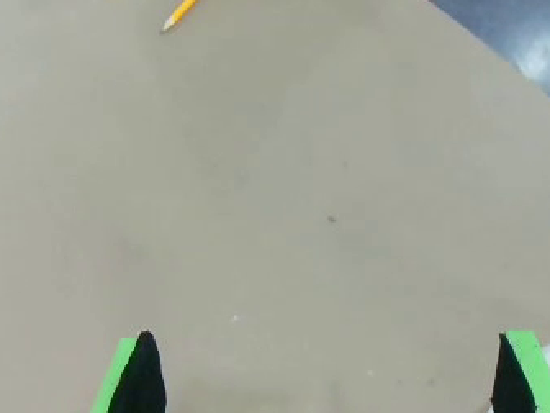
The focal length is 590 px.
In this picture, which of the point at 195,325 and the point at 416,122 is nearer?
the point at 195,325

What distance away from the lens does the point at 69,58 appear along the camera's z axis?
0.518m

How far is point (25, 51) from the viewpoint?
516 mm

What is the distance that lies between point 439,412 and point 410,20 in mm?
371

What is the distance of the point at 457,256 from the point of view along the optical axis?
482 mm

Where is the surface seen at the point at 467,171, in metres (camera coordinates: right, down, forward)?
(0.171, -0.031, 0.510)

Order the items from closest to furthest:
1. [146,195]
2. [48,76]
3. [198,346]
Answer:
[198,346]
[146,195]
[48,76]

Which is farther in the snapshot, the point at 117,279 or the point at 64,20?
the point at 64,20

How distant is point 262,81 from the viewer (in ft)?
1.720

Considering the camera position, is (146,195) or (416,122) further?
(416,122)

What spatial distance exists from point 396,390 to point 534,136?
27.6 centimetres

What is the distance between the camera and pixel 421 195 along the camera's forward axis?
0.498 m

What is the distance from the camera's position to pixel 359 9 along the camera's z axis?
0.563m

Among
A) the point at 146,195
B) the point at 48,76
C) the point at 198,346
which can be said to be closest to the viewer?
the point at 198,346

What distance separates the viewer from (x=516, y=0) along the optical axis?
1.746 m

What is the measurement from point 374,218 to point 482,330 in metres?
0.130

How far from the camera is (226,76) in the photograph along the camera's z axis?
52.3 centimetres

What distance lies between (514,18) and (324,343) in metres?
1.617

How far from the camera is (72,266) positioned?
1.489 feet

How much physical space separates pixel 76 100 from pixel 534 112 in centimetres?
43.3

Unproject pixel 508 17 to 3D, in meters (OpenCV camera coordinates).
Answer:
(0.732, -0.600, 1.714)

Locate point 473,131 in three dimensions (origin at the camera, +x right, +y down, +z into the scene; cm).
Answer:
(18.3, -6.9, 52.5)

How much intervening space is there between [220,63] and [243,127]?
6.9cm
